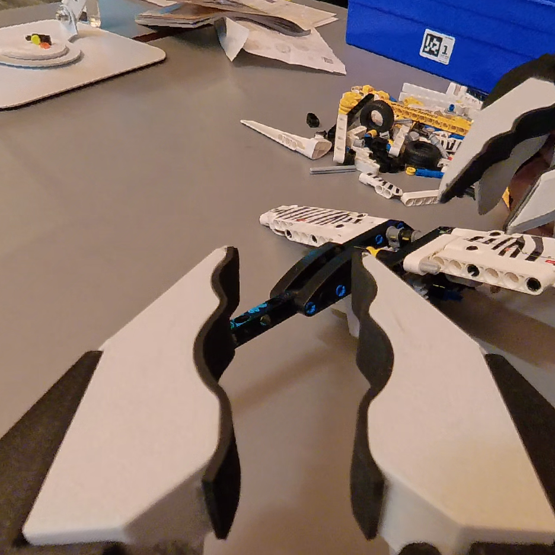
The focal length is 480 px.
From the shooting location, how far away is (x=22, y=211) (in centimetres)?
30.3

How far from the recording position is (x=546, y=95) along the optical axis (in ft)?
0.793

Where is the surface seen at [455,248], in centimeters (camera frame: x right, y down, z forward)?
(7.2, -1.1, 18.8)

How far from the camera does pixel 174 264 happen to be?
280mm

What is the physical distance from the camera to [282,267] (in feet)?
0.941

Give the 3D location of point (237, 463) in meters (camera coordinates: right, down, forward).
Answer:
(-0.014, 0.068, 0.171)

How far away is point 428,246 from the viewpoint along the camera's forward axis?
0.197 meters

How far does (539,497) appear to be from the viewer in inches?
2.51

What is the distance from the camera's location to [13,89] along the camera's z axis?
42.6cm

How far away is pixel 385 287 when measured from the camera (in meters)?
0.113

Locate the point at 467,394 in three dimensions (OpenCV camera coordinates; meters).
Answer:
(0.034, 0.021, 0.082)

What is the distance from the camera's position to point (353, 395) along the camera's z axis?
219 millimetres
